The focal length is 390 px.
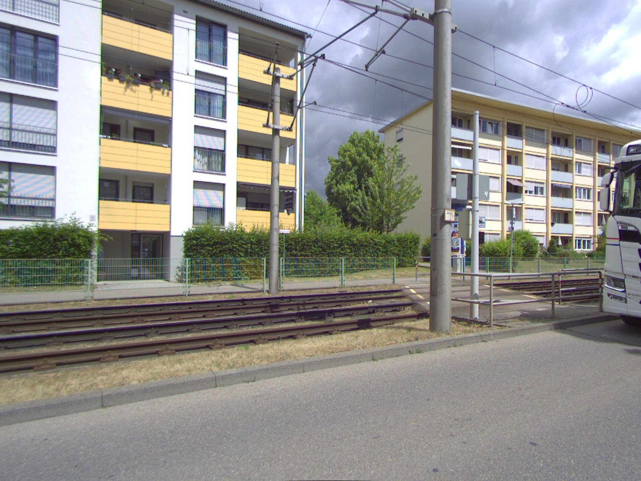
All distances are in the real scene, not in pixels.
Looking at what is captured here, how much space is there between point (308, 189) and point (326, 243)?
18.9m

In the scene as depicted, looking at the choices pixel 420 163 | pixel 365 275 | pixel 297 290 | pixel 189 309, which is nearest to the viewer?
pixel 189 309

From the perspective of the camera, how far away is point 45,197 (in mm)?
17317

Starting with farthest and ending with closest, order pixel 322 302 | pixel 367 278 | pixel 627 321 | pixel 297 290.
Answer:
1. pixel 367 278
2. pixel 297 290
3. pixel 322 302
4. pixel 627 321

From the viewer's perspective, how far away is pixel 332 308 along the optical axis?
948 cm

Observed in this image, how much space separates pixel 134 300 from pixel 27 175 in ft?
34.2

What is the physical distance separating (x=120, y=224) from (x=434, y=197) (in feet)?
54.1

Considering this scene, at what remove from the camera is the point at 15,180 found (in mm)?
16818

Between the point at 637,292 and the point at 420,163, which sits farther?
the point at 420,163

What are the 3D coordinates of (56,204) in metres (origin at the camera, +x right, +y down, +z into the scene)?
(-11.35, -1.48, 17.35)

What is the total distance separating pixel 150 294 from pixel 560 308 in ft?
35.0

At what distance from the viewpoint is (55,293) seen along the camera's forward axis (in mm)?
11045

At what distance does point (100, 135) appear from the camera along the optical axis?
1831 centimetres

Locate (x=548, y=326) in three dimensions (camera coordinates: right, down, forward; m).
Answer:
(4.07, 1.48, 6.93)

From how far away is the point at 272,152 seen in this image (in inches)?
521

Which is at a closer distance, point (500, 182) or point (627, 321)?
point (627, 321)

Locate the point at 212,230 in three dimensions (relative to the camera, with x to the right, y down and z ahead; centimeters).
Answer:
(-477, -41, 1772)

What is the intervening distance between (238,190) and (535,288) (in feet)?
55.1

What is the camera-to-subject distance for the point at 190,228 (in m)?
17.0

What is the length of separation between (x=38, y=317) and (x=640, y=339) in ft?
39.2

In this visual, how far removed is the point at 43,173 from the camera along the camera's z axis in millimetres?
17267

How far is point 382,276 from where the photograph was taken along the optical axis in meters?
18.1
